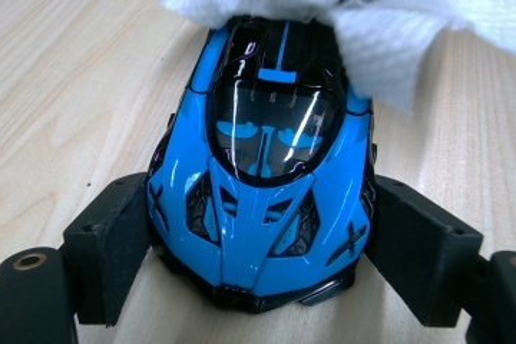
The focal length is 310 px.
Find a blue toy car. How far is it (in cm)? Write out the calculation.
Position in the image: (261, 179)
Opposite edges: (252, 310), (272, 21)
Size in the image = sqrt((272 - 252)**2 + (310 - 21)**2) = 290 px
Physical size ~ 8.5 cm
Depth = focal length * physical size / size in the image = 310 * 8.5 / 290 = 9.1 cm
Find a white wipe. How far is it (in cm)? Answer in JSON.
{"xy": [387, 29], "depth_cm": 8.8}
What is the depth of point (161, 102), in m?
0.139
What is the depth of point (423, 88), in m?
0.133
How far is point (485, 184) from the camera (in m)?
0.111
